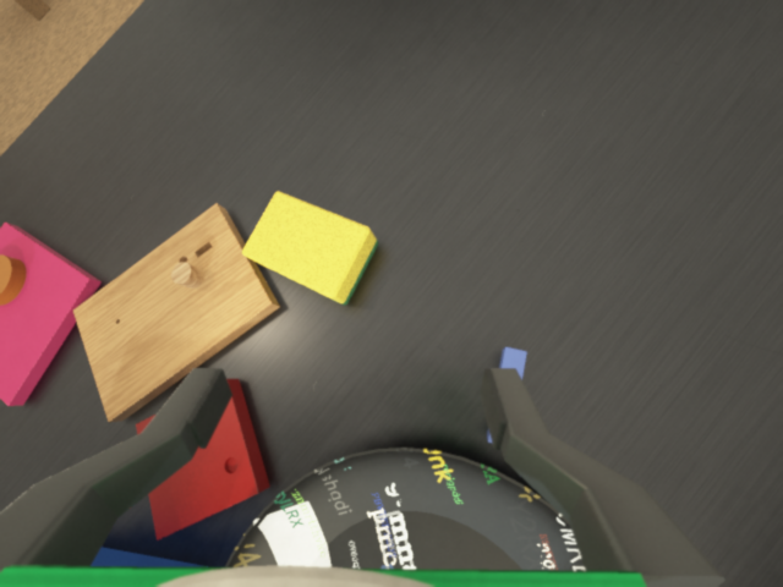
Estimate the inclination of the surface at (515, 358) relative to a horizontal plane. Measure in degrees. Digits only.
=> 0
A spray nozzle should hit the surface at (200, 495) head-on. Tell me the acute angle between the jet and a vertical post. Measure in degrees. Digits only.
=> 0
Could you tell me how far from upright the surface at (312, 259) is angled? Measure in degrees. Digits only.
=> 90
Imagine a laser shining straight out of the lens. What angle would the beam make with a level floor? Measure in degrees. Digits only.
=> 71
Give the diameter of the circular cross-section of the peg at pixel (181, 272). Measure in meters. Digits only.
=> 0.019
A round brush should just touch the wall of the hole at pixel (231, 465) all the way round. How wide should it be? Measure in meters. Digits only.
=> 0.011
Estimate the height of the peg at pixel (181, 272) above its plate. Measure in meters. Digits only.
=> 0.016
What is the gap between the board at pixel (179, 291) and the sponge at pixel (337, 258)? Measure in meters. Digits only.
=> 0.004
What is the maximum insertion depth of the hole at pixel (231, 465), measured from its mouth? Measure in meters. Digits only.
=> 0.004
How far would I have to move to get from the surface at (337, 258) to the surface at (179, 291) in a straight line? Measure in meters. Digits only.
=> 0.157
